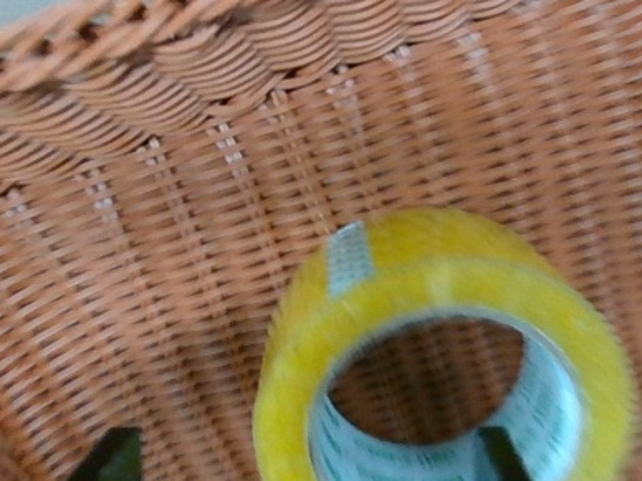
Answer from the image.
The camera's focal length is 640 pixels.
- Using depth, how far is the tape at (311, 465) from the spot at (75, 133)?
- 0.12 m
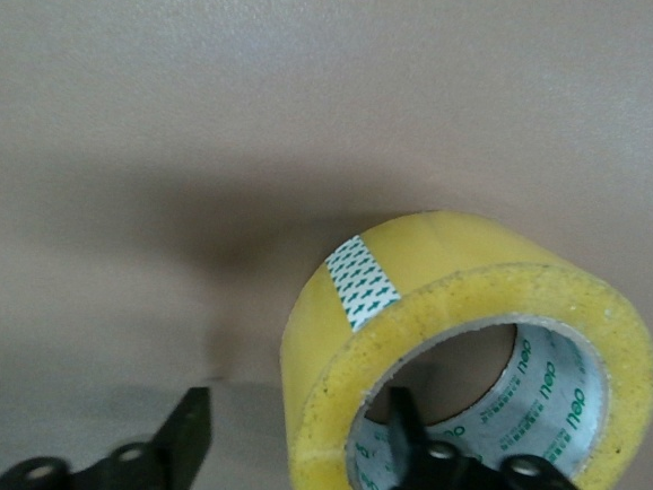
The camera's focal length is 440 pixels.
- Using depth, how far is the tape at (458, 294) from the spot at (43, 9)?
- 0.13 m
